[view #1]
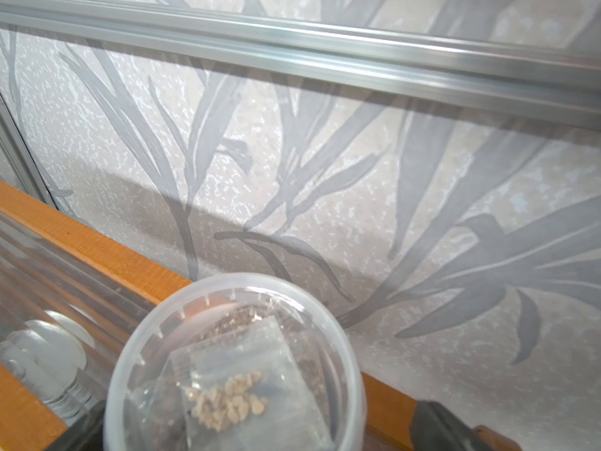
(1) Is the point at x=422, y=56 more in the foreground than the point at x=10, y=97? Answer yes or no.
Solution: yes
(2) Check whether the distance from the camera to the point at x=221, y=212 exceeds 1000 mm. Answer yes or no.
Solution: no
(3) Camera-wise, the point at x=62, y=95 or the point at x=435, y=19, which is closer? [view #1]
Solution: point at x=435, y=19
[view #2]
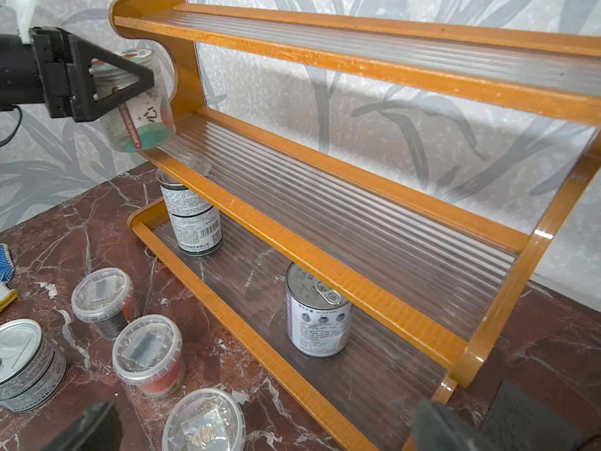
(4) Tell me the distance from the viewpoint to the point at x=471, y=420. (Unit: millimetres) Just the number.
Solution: 330
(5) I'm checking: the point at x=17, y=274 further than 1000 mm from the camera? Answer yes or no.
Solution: no
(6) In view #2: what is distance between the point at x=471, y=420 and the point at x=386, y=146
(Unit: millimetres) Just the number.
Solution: 381
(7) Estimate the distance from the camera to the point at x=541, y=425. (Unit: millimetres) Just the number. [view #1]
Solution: 385
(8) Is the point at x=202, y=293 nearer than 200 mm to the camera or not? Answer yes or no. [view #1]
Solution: yes
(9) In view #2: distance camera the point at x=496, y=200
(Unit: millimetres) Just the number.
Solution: 486
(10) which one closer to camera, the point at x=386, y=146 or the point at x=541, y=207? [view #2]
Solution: point at x=541, y=207
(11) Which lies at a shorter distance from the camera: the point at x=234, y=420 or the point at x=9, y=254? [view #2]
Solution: point at x=234, y=420
